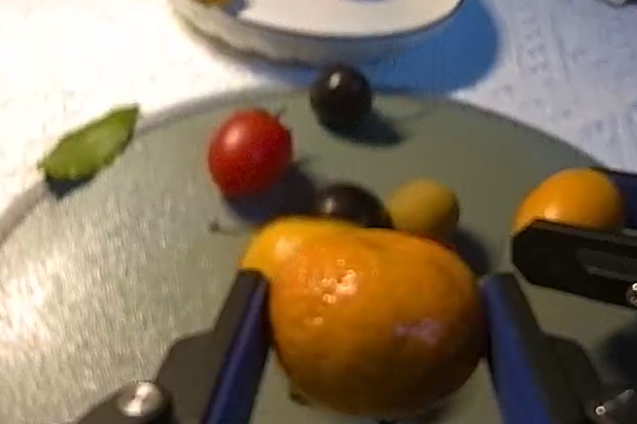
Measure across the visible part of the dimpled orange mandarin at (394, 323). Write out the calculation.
Physical size: about 4.1 cm
Opposite edges: (270, 323), (484, 323)
Apparent size = 484 - 270 = 214 px
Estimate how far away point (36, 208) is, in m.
0.191
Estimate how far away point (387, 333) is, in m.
0.100
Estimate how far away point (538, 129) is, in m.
0.290
